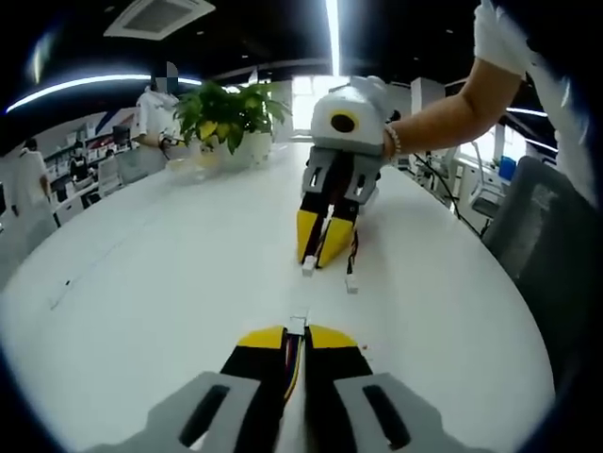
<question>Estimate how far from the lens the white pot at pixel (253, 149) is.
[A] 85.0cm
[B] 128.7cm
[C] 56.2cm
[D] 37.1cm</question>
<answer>C</answer>
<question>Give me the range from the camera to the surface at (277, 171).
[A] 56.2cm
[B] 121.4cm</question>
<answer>A</answer>
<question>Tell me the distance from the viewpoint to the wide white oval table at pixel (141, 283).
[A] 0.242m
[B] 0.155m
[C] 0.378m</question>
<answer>B</answer>
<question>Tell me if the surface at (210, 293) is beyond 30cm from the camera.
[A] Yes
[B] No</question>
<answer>B</answer>
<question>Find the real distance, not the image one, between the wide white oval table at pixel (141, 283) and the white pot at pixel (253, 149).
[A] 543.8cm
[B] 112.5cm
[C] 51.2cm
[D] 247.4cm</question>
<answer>C</answer>
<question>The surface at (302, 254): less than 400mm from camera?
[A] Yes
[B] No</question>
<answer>A</answer>
